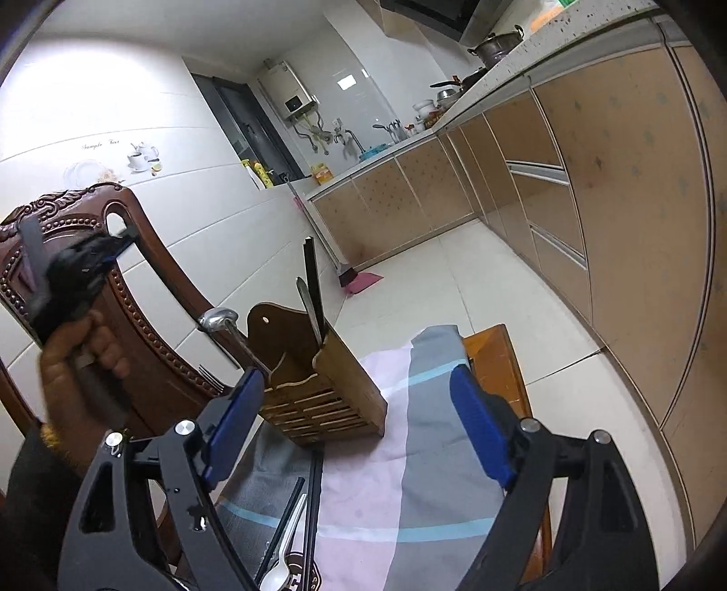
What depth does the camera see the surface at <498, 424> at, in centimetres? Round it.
Looks like 8 cm.
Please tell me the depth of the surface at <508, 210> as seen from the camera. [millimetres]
Looks like 1082 mm.
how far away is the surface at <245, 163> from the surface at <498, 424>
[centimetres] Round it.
Looks like 193 cm.
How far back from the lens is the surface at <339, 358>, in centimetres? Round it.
31 cm or so.
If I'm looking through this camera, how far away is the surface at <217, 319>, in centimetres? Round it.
I'd say 35 cm.
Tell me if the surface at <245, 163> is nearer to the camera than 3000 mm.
Yes.
